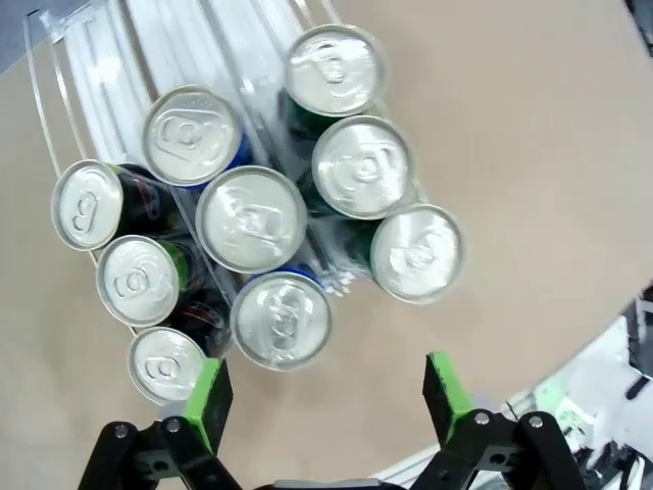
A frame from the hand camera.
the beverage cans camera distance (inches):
7
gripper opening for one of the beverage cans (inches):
2
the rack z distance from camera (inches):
11
